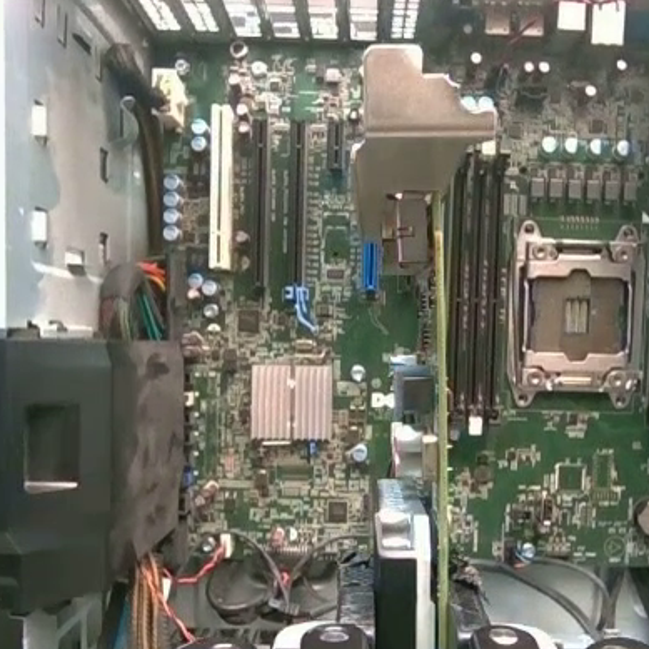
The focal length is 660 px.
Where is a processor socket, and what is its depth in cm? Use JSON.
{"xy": [574, 317], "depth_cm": 36.6}
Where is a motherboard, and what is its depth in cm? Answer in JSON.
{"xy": [586, 222], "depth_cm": 36.4}
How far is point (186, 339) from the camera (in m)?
0.360
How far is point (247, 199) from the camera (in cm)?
35.9
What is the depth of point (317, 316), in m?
0.364
